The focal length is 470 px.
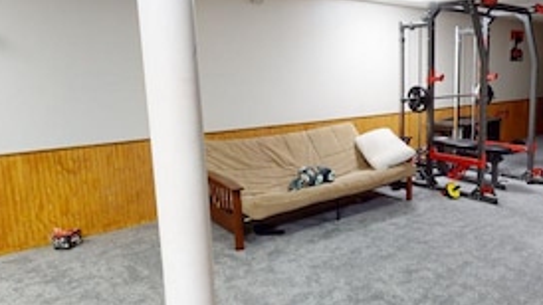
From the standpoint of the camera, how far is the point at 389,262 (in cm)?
317

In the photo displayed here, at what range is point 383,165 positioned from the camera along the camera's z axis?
4606mm

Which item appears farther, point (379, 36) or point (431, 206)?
point (379, 36)

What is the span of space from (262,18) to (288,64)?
1.76 ft

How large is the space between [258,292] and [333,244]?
32.8 inches

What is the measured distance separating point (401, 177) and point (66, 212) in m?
2.86

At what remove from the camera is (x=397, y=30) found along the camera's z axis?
6001 mm

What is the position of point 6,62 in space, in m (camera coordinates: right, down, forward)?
(-1.81, -0.66, 4.06)

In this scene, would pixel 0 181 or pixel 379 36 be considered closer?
pixel 0 181

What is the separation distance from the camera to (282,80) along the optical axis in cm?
519

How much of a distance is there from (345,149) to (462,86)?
2.82 metres

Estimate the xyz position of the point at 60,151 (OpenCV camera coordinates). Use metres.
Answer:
(-1.55, -0.01, 4.30)

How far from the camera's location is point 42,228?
14.1ft

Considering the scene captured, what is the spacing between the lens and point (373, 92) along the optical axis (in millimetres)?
5907

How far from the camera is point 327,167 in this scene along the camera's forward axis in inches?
188

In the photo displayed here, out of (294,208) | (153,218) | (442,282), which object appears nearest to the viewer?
(442,282)

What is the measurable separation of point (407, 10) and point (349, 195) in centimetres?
309

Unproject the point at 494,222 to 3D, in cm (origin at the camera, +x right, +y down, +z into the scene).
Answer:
(193, 62, 373)

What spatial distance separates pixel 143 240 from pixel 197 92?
329cm

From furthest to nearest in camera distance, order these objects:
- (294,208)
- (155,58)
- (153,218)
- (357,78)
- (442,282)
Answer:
(357,78) > (153,218) > (294,208) > (442,282) > (155,58)

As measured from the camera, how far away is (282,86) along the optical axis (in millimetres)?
5200

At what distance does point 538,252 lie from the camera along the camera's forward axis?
304 centimetres

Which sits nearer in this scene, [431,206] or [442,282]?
[442,282]
